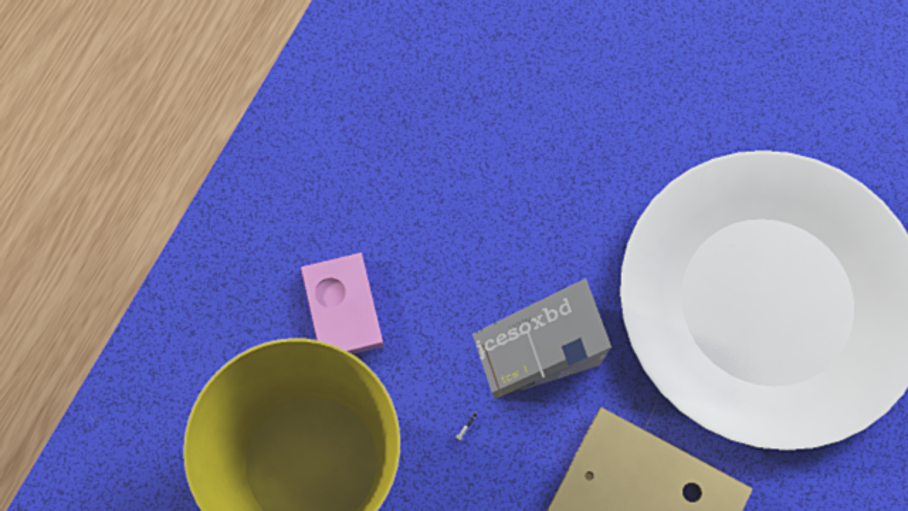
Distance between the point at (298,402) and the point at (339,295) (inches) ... 3.1
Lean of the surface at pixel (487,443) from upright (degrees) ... 90
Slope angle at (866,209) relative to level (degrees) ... 25
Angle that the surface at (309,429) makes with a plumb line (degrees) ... 90
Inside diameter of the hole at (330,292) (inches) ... 0.9
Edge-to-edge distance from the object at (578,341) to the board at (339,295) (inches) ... 2.5
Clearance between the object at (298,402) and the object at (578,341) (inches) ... 3.4
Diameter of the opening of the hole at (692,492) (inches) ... 0.5
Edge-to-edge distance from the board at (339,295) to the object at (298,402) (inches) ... 0.9
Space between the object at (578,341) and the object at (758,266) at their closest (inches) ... 0.8
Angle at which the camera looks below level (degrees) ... 73
